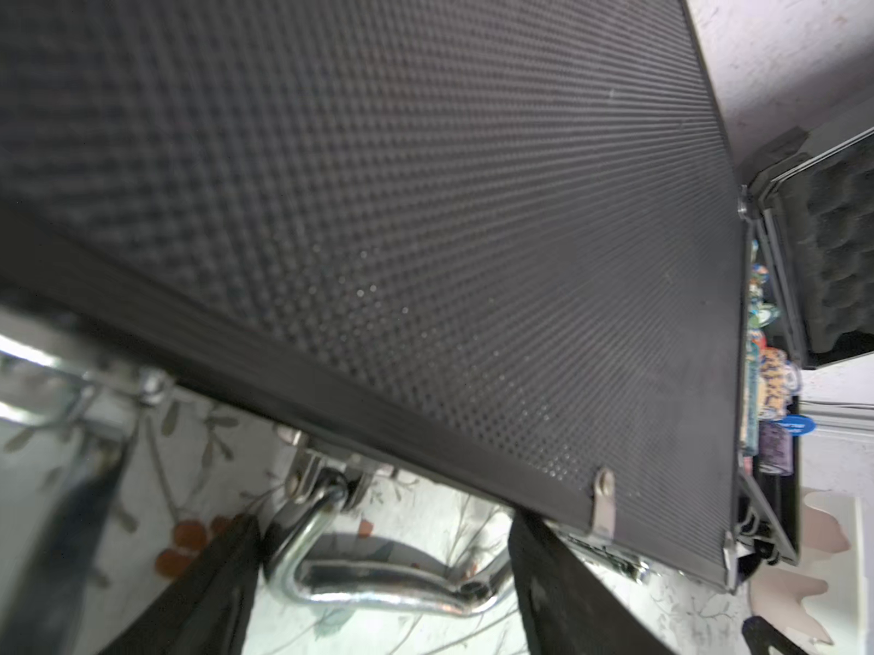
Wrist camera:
<question>The distance from the gripper fingertips to the black case at (407, 227) is what (mm)?</question>
<answer>74</answer>
<question>Homework: given the wrist camera view, must the robot's hand move up or down to point directly at the silver handle at (383, 589)?</question>
<answer>down</answer>
<question>Lateral offset, tool tip to the silver handle at (383, 589) (mm)?</question>
<answer>3 left</answer>
<question>Determine the axial distance between the fingertips and the silver handle at (383, 589). Give it in mm.</question>
<answer>5</answer>
